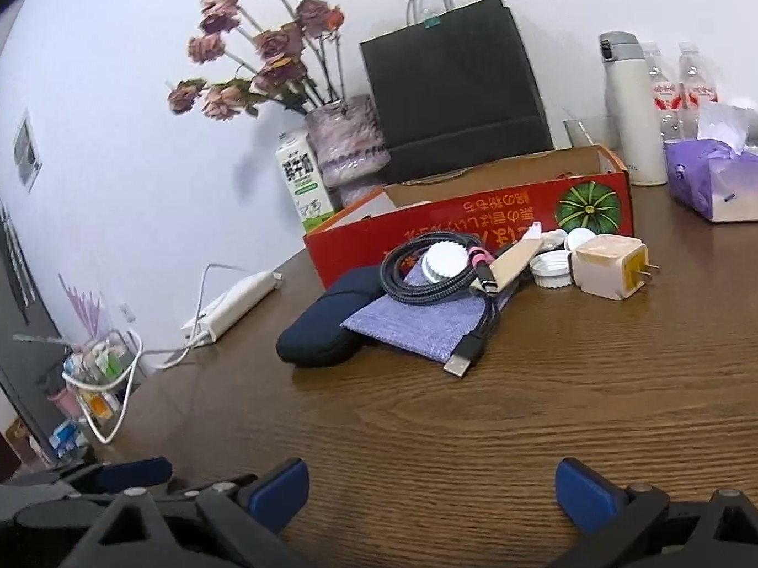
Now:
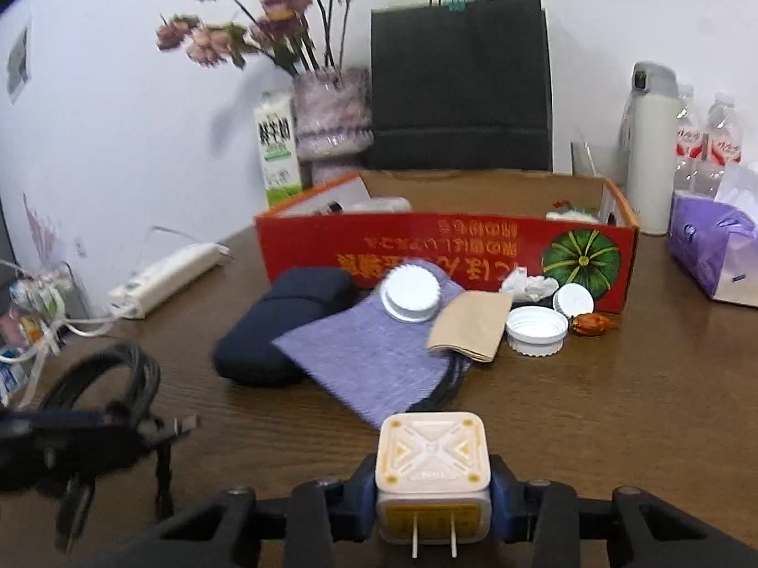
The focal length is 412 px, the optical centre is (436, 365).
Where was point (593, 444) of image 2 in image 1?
[614, 339]
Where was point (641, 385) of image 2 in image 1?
[650, 294]
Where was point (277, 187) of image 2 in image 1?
[311, 216]
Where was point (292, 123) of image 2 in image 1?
[313, 157]
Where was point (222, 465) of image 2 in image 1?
[312, 415]
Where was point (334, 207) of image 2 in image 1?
[367, 218]
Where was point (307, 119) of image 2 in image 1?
[326, 150]
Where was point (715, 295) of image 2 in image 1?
[713, 218]
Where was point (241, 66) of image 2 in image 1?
[254, 114]
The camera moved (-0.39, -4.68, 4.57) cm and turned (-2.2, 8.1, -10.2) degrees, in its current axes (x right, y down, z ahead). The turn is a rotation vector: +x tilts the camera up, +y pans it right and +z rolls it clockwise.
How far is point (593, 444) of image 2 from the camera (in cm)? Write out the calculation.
Match in image 1: (614, 339)
Lens distortion: too large to triangulate
Depth by eye ≈ 18.7 cm
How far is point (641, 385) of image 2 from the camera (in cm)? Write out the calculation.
Match in image 1: (650, 294)
Lens distortion: too large to triangulate
Depth by eye ≈ 22.0 cm
